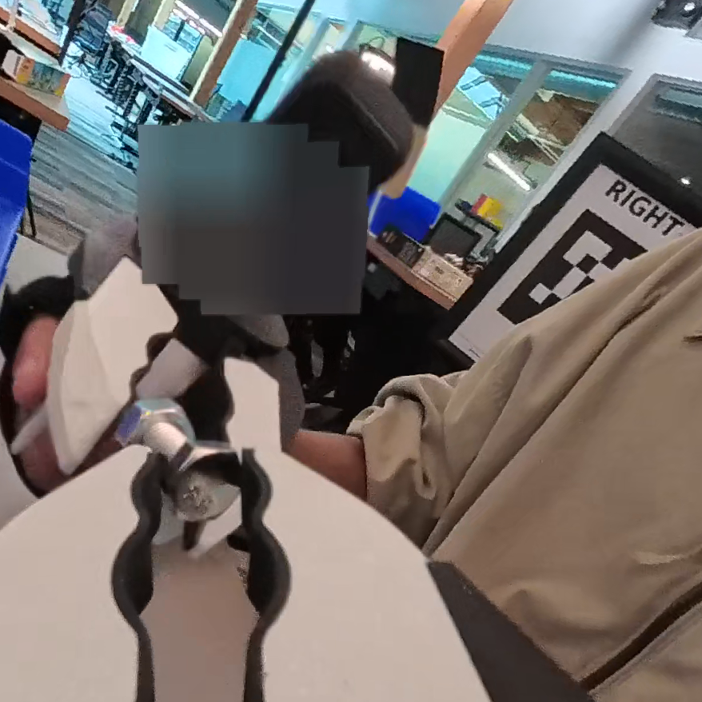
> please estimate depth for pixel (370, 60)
268.2 cm
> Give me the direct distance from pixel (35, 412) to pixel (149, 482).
10.8 cm
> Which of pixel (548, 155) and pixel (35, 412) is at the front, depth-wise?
pixel (35, 412)
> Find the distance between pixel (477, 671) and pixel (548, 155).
594.7 cm
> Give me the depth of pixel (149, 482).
10.7 cm
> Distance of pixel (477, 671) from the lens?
7.5 cm
